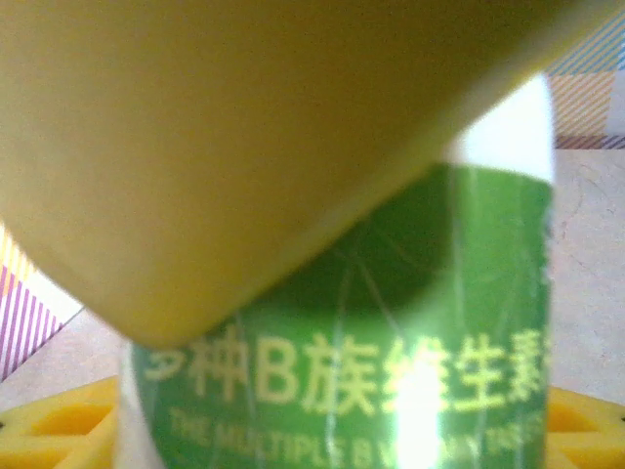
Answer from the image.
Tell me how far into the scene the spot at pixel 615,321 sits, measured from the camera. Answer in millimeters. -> Roughly 305 millimeters
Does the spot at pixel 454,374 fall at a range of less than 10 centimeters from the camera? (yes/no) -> Yes
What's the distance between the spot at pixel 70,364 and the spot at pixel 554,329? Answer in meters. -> Roughly 0.499 meters
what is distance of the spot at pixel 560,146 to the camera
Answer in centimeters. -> Roughly 56.3 centimeters
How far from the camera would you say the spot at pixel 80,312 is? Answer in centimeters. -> Roughly 51.4 centimeters
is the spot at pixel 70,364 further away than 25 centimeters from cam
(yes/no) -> Yes
